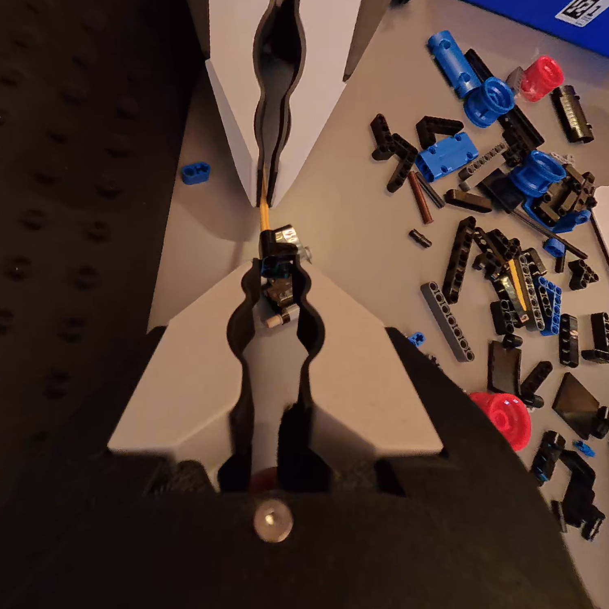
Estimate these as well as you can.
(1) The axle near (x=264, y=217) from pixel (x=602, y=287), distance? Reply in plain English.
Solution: Taking depth into account, the axle near (x=264, y=217) and pixel (x=602, y=287) are 30.0 cm apart.
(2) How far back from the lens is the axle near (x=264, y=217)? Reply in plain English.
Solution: The distance from the camera to the axle near (x=264, y=217) comes out to 16.1 cm.
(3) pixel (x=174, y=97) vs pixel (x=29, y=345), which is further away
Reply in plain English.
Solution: Of pixel (x=174, y=97) and pixel (x=29, y=345), the one with the larger depth is pixel (x=174, y=97).
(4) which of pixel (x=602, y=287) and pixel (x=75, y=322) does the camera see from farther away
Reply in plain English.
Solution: Of pixel (x=602, y=287) and pixel (x=75, y=322), the one sitting further away is pixel (x=602, y=287).
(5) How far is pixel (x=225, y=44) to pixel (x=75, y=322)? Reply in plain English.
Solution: The straight-line distance between pixel (x=225, y=44) and pixel (x=75, y=322) is 12.9 cm.
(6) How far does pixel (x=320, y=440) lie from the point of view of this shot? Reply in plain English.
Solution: The distance from the camera to pixel (x=320, y=440) comes out to 7.5 cm.
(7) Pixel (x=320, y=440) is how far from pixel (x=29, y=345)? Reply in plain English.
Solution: The distance from pixel (x=29, y=345) to pixel (x=320, y=440) is 11.7 cm.
